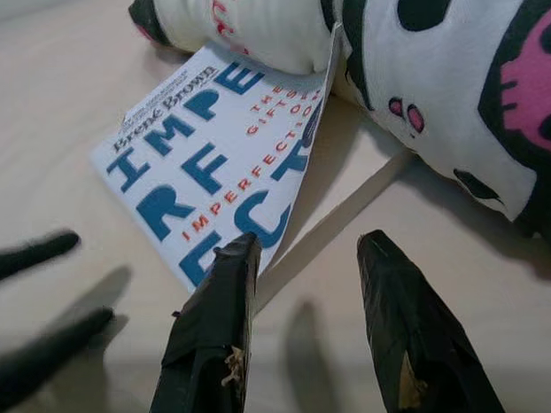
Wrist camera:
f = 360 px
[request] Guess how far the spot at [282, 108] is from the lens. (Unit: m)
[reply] 0.230 metres
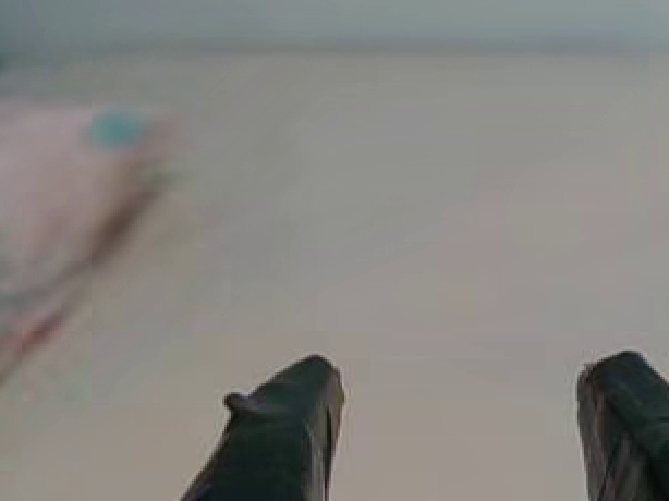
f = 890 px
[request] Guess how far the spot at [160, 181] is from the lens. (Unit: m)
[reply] 0.800 metres
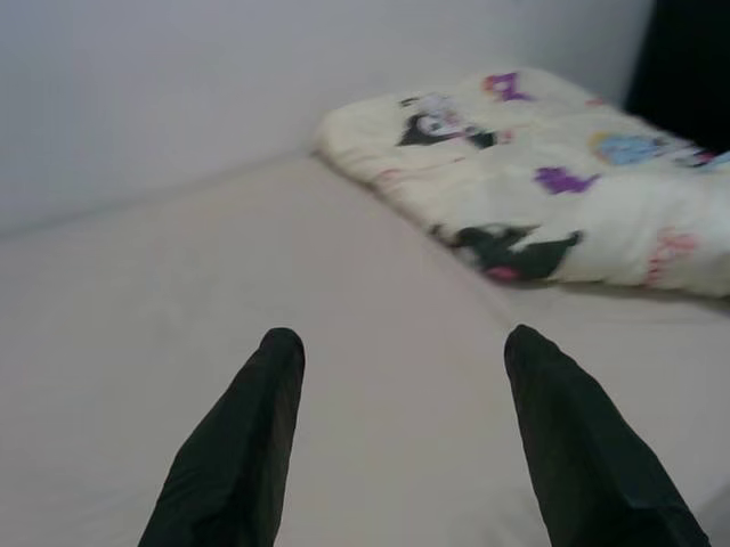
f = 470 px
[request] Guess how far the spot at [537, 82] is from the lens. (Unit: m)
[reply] 1.047 metres
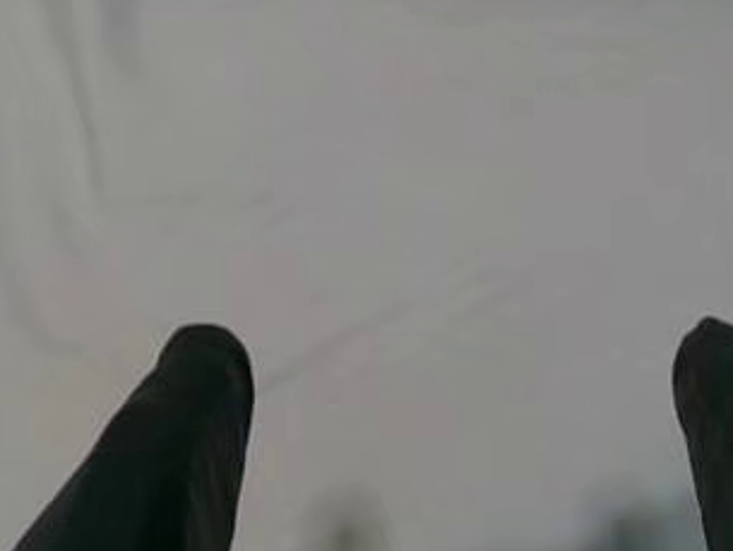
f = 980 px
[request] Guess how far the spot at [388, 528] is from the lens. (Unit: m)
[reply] 0.246 metres
